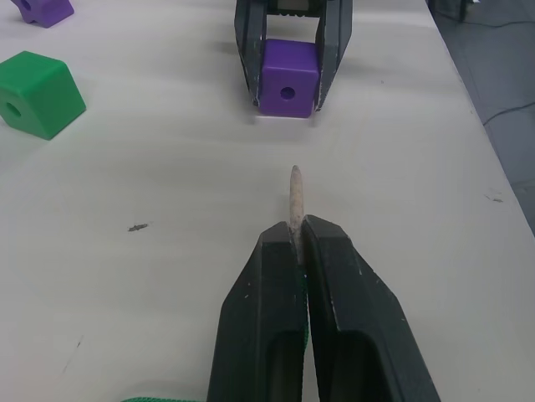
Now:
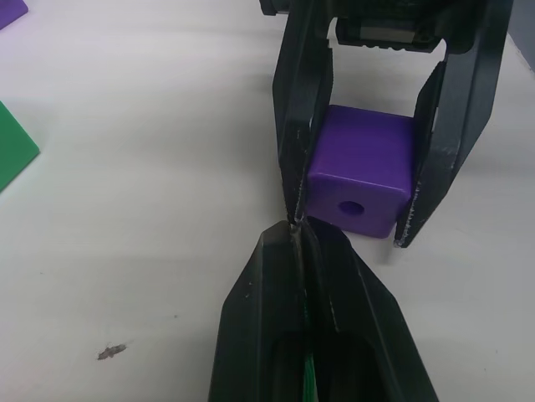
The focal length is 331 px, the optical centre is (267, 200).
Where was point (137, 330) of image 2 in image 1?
[157, 217]
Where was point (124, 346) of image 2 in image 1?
[147, 224]
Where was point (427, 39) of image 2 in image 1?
moved
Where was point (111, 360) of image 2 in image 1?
[138, 234]
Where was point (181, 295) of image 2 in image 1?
[190, 198]
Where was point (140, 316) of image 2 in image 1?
[160, 210]
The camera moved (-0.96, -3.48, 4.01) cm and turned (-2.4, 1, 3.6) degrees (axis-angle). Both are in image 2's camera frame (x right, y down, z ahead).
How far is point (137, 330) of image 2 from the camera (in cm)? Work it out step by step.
In image 1: (157, 217)
Lens distortion: small
With the camera's turn undone = (157, 217) rotated by (2.4, -1, -3.6) degrees = (152, 210)
Parallax in y = 210 - 330 = -120 px
Pixels from centre = 210 - 200 = 10 px
Depth = (focal length * move down - pixels from centre * move ahead) / parallax = (331 * (-3.48) - 10 * 4.01) / (-120) = (-1151.88 - 40.1) / (-120) = -1191.98 / (-120) = 9.9 cm
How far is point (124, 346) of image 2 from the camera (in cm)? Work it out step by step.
In image 1: (147, 224)
Lens distortion: small
With the camera's turn undone = (147, 224) rotated by (2.4, -1, -3.6) degrees = (142, 218)
Parallax in y = 218 - 346 = -128 px
Pixels from centre = 218 - 200 = 18 px
Depth = (focal length * move down - pixels from centre * move ahead) / parallax = (331 * (-3.48) - 18 * 4.01) / (-128) = (-1151.88 - 72.18) / (-128) = -1224.06 / (-128) = 9.6 cm
